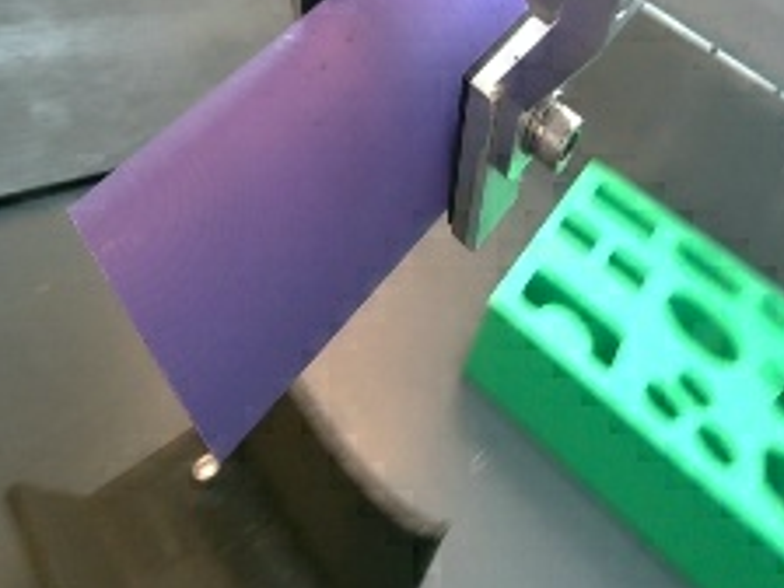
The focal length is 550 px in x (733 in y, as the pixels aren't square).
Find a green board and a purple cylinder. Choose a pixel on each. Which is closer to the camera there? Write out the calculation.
Green board: pixel (680, 383), depth ~ 34.0 cm
Purple cylinder: pixel (243, 236), depth ~ 10.5 cm
Comparison: 10.5 < 34.0
Closer: purple cylinder
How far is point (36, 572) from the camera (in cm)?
18.5
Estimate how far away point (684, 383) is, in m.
0.34
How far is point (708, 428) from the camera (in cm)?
31.4
